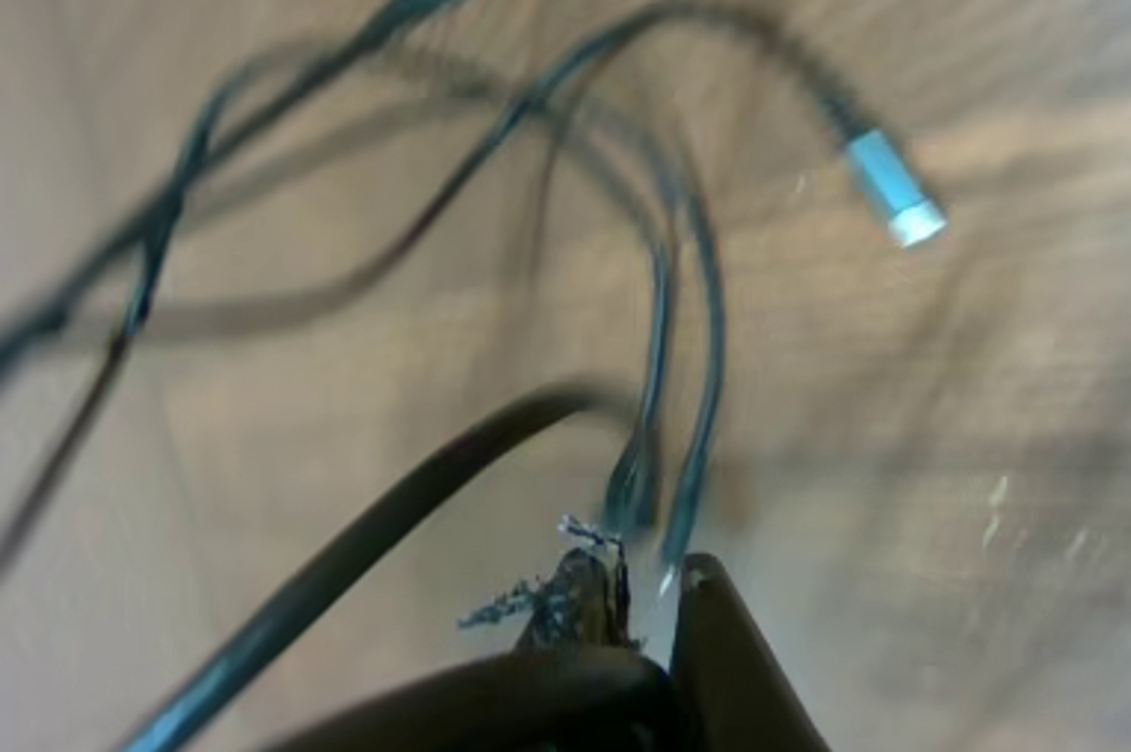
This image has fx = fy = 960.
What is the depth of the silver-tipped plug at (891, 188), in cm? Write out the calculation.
Actual size ≈ 2.9 cm
Opposite edges: (857, 140), (927, 238)
Size in pixels = √((927 - 857)² + (238 - 140)²) = 120 px
Depth = focal length · actual size / size in pixels = 960 · 2.9 / 120 = 23.2 cm
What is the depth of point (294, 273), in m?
0.51
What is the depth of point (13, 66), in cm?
74.2
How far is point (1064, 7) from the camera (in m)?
0.20
